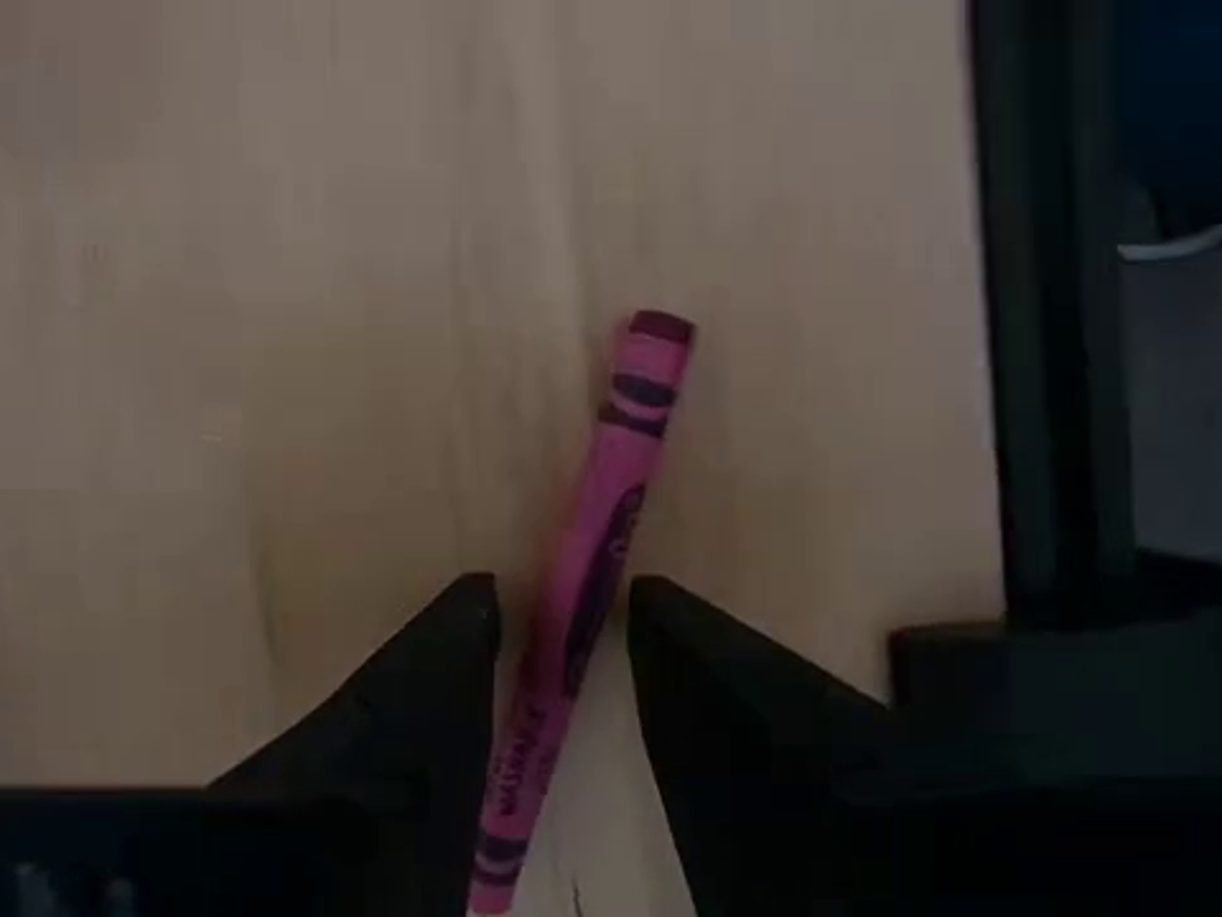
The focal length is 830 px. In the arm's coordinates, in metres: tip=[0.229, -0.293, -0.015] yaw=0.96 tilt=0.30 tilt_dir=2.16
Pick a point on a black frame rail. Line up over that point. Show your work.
Black frame rail: at (1060, 304)
Where the gripper would land: (568, 610)
Gap right in the picture ≈ 0.062 m
Gap up in the picture ≈ 0.040 m
Picture right, in the arm's axes = (cos(yaw), sin(yaw)) = (cos(0.96), sin(0.96)) = (0.574, 0.819)
Picture up, in the arm's axes = (-sin(yaw), cos(yaw)) = (-0.819, 0.574)
Move = gap right * picture right + gap up * picture up = 0.062 * (0.574, 0.819) + 0.040 * (-0.819, 0.574) = (0.003, 0.074) m
Target = tip + move = (0.229, -0.293) + (0.003, 0.074) = (0.232, -0.219) m
Length of the move = sqrt(0.003^2 + 0.074^2) = 0.074 m
Lined up to begin with (within 0.02 m)? 0.074 >= 0.02, so no
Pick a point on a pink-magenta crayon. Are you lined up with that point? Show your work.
Pink-magenta crayon: at (602, 497)
Where the gripper would land: (568, 610)
Gap right in the picture ≈ 0.001 m
Gap up in the picture ≈ 0.016 m
Picture right, in the arm's axes = (cos(yaw), sin(yaw)) = (cos(0.96), sin(0.96)) = (0.574, 0.819)
Picture up, in the arm's axes = (-sin(yaw), cos(yaw)) = (-0.819, 0.574)
Move = gap right * picture right + gap up * picture up = 0.001 * (0.574, 0.819) + 0.016 * (-0.819, 0.574) = (-0.013, 0.010) m
Target = tip + move = (0.229, -0.293) + (-0.013, 0.010) = (0.216, -0.283) m
Length of the move = sqrt((-0.013)^2 + 0.010^2) = 0.016 m
Lined up (within 0.02 m)? 0.016 < 0.02, so yes
